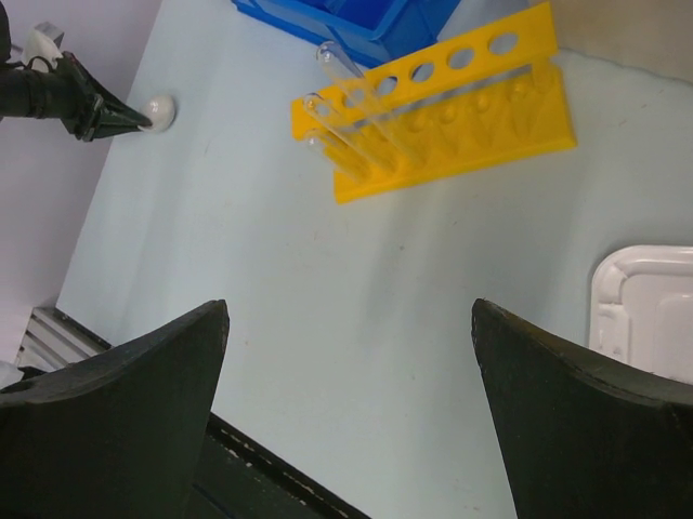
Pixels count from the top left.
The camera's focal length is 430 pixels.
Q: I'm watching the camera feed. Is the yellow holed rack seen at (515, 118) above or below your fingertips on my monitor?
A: Above.
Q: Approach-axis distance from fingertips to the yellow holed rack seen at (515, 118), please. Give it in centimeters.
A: Approx. 25.2 cm.
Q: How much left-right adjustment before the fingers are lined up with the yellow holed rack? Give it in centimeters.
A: Right by 14.7 cm.
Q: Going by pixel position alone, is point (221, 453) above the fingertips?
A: No.
